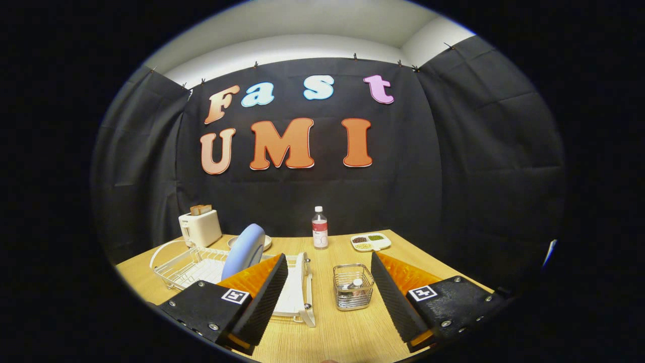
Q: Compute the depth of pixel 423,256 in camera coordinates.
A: about 0.431 metres
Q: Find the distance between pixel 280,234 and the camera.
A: about 0.837 metres
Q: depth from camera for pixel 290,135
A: about 0.817 metres
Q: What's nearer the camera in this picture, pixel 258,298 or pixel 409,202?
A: pixel 258,298
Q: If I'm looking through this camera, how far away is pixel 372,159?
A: about 0.830 metres
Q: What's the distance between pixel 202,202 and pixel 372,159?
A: about 1.080 metres
